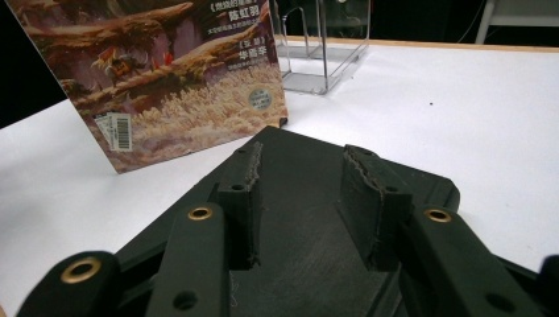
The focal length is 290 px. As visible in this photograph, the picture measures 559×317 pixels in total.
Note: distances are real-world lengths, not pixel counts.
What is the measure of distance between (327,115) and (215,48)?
0.136m

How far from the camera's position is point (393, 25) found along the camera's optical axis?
1.708 m

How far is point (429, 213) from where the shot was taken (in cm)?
7.2

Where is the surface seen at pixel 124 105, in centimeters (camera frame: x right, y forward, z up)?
(-13.9, 25.7, 4.9)

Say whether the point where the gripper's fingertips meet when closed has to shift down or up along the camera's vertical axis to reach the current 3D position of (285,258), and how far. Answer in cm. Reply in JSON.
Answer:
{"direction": "down", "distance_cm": 4.3}

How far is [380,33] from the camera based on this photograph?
1848 mm

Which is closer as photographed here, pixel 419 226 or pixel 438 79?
pixel 419 226

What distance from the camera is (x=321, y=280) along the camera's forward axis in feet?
0.445

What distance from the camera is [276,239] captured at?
15.7cm

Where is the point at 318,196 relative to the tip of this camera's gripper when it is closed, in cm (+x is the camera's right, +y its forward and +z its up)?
(1.6, 6.4, -1.4)

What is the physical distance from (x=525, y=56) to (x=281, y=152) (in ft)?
1.134

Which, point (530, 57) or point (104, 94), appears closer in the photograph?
point (104, 94)

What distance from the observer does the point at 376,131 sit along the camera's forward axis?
0.278 m

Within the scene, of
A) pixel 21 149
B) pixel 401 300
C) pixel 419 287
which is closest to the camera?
pixel 419 287

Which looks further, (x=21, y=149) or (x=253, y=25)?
(x=21, y=149)

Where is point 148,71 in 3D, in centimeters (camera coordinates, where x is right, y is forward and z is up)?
(-11.3, 24.8, 7.6)

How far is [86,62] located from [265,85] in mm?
152

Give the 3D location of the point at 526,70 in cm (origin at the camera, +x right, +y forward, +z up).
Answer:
(27.8, 31.8, 9.9)

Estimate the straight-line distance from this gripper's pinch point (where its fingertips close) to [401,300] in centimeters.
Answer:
7.0

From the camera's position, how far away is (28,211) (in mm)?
271

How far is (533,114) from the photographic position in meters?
0.260

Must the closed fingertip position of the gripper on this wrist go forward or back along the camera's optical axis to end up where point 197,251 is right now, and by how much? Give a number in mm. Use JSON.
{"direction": "back", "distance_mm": 53}

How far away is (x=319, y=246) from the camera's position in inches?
5.88

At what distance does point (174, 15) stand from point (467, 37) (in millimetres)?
1880

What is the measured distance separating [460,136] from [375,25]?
1.893m

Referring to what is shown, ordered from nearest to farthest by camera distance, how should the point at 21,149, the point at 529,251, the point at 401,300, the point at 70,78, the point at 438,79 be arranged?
the point at 401,300, the point at 529,251, the point at 70,78, the point at 438,79, the point at 21,149

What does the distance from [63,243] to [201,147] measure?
142 millimetres
